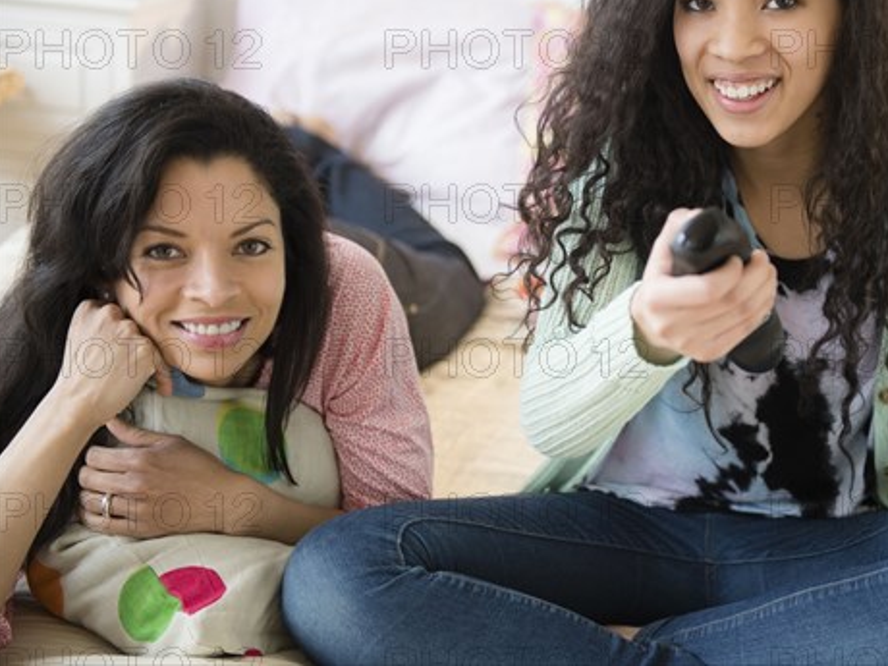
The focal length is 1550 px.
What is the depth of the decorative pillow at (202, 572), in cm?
135.1
